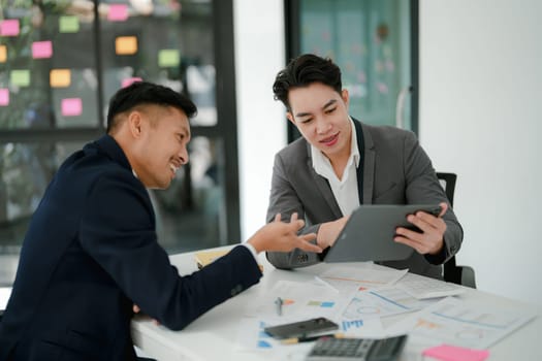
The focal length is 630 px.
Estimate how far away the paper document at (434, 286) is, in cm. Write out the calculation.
Edges: (401, 279), (461, 294)
True size parallel to the image plane ≈ 17.0 cm
Apparent size = sqrt((461 - 401)^2 + (294 - 279)^2) = 62 px
Depth = focal length * true size / apparent size = 630 * 17.0 / 62 = 172.7 cm
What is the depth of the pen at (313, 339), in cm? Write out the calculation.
Edges: (281, 342), (343, 334)
True size parallel to the image plane ≈ 13.6 cm
Apparent size = sqrt((343 - 281)^2 + (342 - 334)^2) = 63 px
Depth = focal length * true size / apparent size = 630 * 13.6 / 63 = 136.0 cm
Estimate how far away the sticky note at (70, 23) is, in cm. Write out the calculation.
Edges: (58, 24), (79, 24)
True size parallel to the image plane ≈ 14.1 cm
Apparent size = 79 - 58 = 21 px
Depth = focal length * true size / apparent size = 630 * 14.1 / 21 = 423.0 cm
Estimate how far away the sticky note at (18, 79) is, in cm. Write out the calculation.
Edges: (10, 78), (30, 78)
True size parallel to the image plane ≈ 14.1 cm
Apparent size = 30 - 10 = 20 px
Depth = focal length * true size / apparent size = 630 * 14.1 / 20 = 444.1 cm
